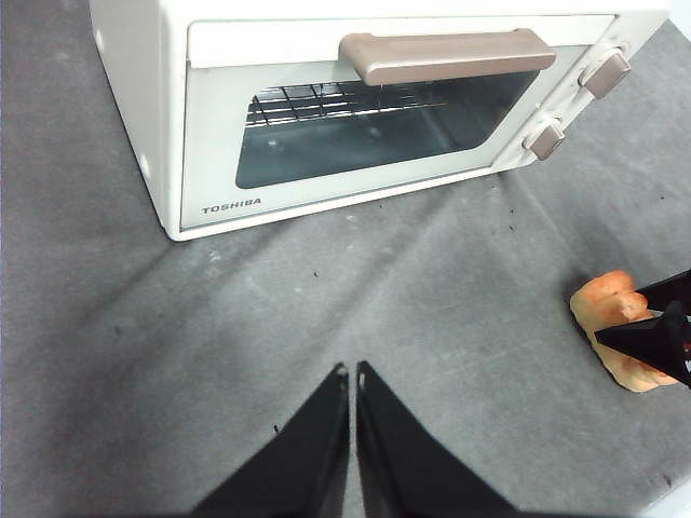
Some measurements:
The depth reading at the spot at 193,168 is 285 millimetres.
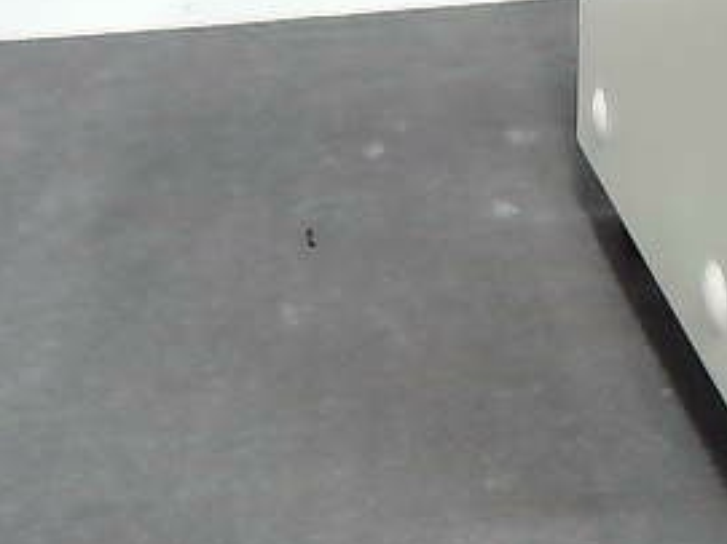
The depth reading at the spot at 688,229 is 319 millimetres.
